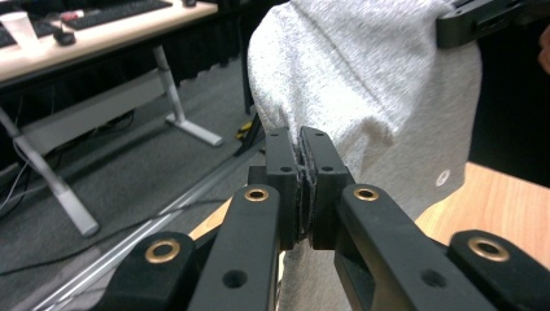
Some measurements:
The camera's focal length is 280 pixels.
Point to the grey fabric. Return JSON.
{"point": [362, 83]}
